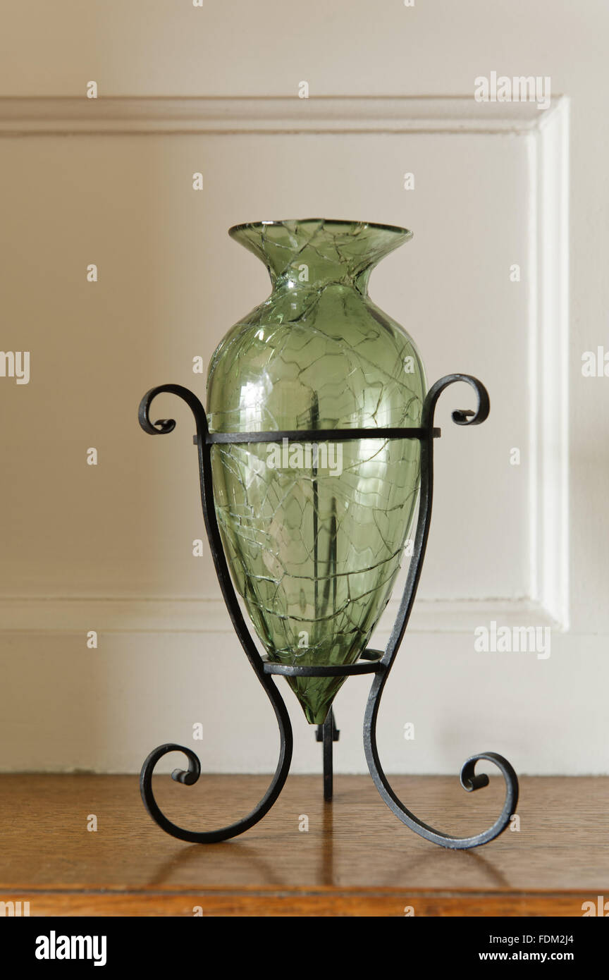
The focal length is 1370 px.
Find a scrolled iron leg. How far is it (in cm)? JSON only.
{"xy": [399, 633], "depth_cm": 80.9}
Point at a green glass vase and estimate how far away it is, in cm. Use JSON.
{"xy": [317, 489], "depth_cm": 78.2}
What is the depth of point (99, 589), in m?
0.972
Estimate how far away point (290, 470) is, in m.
0.781
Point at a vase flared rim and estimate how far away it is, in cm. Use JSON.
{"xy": [324, 221], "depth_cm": 78.4}
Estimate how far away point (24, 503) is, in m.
0.975
